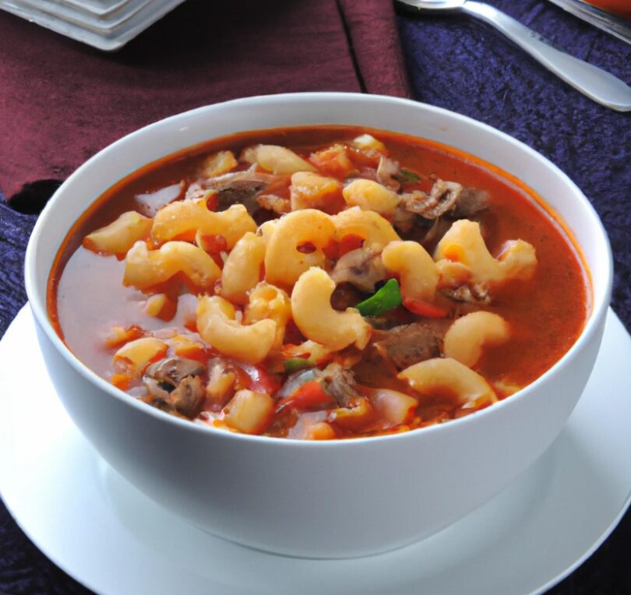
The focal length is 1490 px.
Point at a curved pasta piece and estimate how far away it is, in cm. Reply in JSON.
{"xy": [201, 222], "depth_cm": 44.4}
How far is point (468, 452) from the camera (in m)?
0.365
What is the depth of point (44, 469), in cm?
41.7
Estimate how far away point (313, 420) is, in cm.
39.2
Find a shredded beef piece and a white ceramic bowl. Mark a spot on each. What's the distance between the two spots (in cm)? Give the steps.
Shredded beef piece: at (403, 346), depth ≈ 40.8 cm
White ceramic bowl: at (320, 472), depth ≈ 35.7 cm
Gap across the image ≈ 3.6 cm
Depth gap = 40.8 − 35.7 = 5.1 cm
Total distance = √(gap across the image² + depth gap²) = √(3.6² + 5.1²) = 6.2 cm
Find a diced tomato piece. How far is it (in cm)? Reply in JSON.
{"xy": [307, 397], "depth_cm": 39.3}
